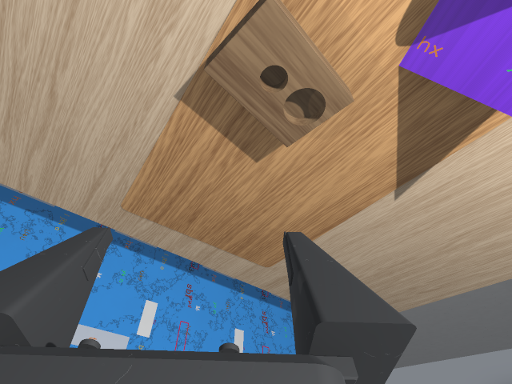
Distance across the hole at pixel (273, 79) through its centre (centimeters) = 2.6
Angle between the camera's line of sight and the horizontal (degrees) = 44
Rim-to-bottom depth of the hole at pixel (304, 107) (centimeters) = 1.4
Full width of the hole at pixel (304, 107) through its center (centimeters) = 4.1
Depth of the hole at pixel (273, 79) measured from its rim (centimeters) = 1.6
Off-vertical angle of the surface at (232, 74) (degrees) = 90
